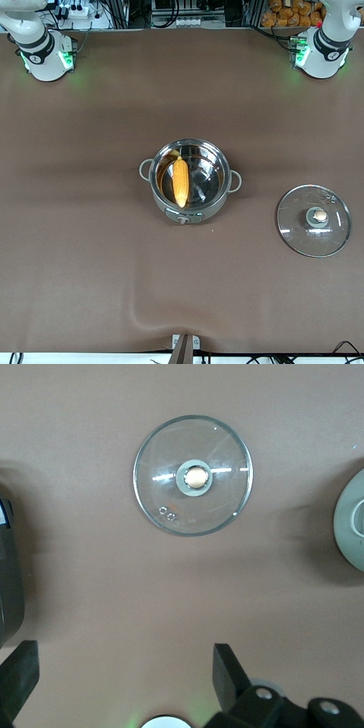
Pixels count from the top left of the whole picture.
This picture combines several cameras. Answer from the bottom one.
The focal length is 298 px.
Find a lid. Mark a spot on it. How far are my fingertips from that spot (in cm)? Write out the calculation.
Where the fingertips would meet: at (126, 659), depth ≈ 16.4 cm
Lid: at (192, 475), depth ≈ 57.1 cm
Forward = object depth - fingertip depth = 57.1 - 16.4 = 40.7 cm
Right of the fingertips ≈ 10.2 cm
Down from the fingertips ≈ -20.1 cm
Distance = sqrt(forward^2 + right^2 + down^2) = sqrt(40.7^2 + 10.2^2 + (-20.1)^2) = 46.5 cm
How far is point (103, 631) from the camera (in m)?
0.675
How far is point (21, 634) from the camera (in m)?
0.679
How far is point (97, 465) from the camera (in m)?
0.606
